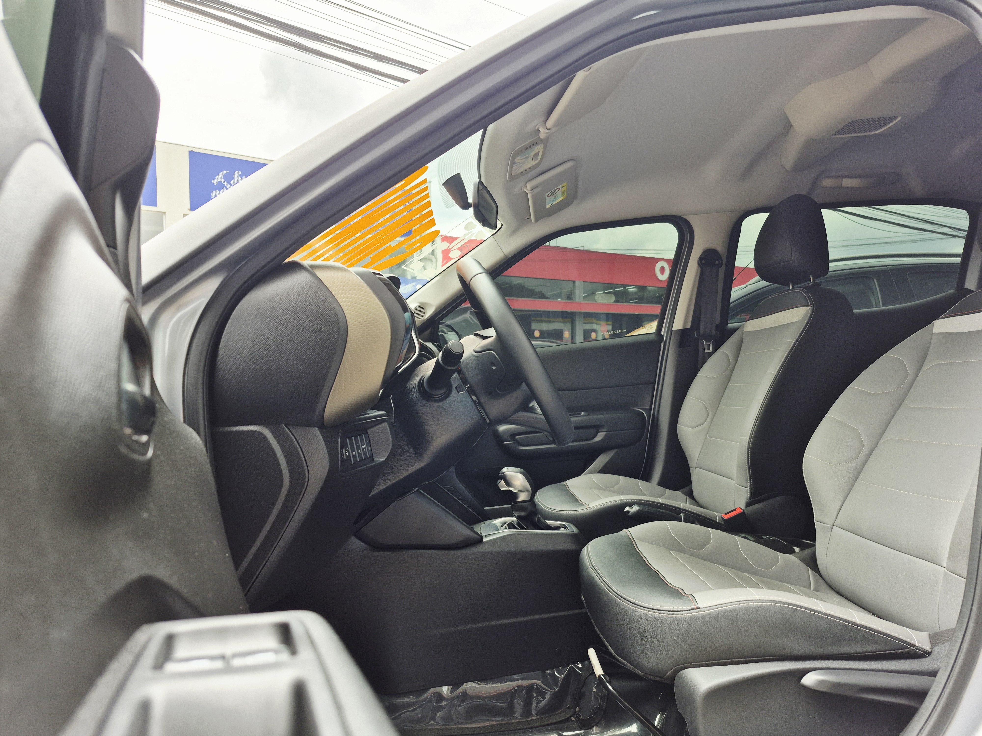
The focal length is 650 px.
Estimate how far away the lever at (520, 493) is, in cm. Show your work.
Opposite edges: (506, 466), (539, 527)
Physical span ≈ 14.9 cm
Span in pixels = √((539 − 506)² + (527 − 466)²) = 69 px
Depth = focal length × physical span / span in pixels = 650 × 14.9 / 69 = 140.4 cm
